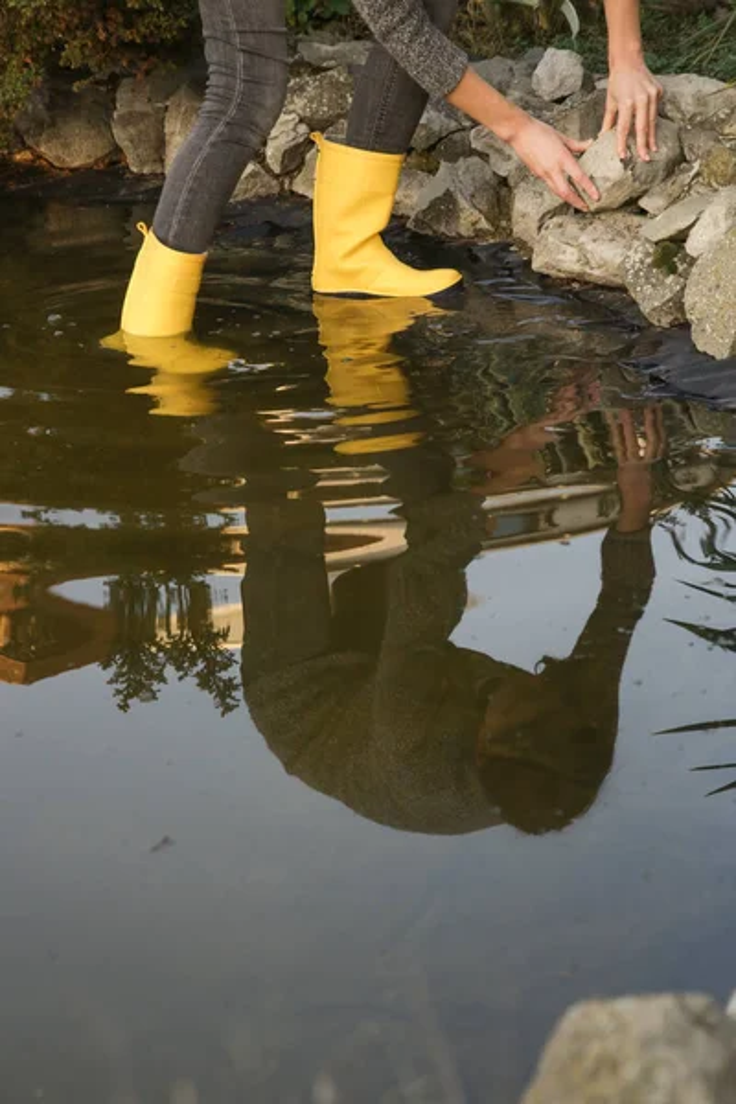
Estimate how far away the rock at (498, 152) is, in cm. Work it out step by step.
Edge pixels: (472, 128), (521, 179)
True span: about 22.3 cm
Span in pixels = sqrt((521 - 472)^2 + (179 - 128)^2) = 71 px
Focal length: about 1420 px
Depth = focal length * true span / span in pixels = 1420 * 22.3 / 71 = 446.0 cm
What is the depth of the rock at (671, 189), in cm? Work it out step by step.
Edge pixels: (641, 209), (698, 163)
True span: about 20.0 cm
Span in pixels = sqrt((698 - 641)^2 + (209 - 163)^2) = 73 px
Depth = focal length * true span / span in pixels = 1420 * 20.0 / 73 = 389.0 cm
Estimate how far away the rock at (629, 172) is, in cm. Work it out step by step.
Edge pixels: (582, 168), (681, 144)
True span: about 27.9 cm
Span in pixels = sqrt((681 - 582)^2 + (168 - 144)^2) = 102 px
Depth = focal length * true span / span in pixels = 1420 * 27.9 / 102 = 388.4 cm
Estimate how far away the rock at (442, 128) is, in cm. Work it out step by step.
Edge pixels: (412, 147), (464, 118)
True span: about 20.5 cm
Span in pixels = sqrt((464 - 412)^2 + (147 - 118)^2) = 60 px
Depth = focal length * true span / span in pixels = 1420 * 20.5 / 60 = 485.2 cm
